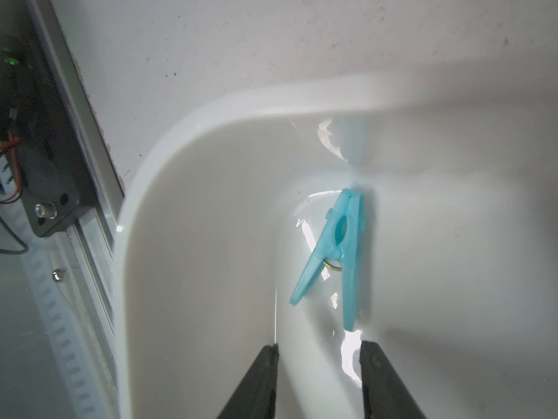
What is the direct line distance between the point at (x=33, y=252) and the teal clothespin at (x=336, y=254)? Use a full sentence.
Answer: The teal clothespin at (x=336, y=254) lies at a distance from the point at (x=33, y=252) of about 25.7 cm.
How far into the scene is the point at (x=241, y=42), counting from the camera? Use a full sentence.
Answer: The z-distance from the camera to the point at (x=241, y=42) is 12.1 cm.
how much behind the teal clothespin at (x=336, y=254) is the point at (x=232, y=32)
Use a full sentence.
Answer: In this image, the point at (x=232, y=32) is behind the teal clothespin at (x=336, y=254) by roughly 2.3 cm.
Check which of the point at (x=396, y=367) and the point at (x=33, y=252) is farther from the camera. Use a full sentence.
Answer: From the camera's viewpoint, the farther of the point at (x=396, y=367) and the point at (x=33, y=252) is the point at (x=33, y=252).
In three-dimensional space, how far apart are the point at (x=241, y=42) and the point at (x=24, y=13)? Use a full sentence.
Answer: The real-world distance between the point at (x=241, y=42) and the point at (x=24, y=13) is approximately 17.6 cm.
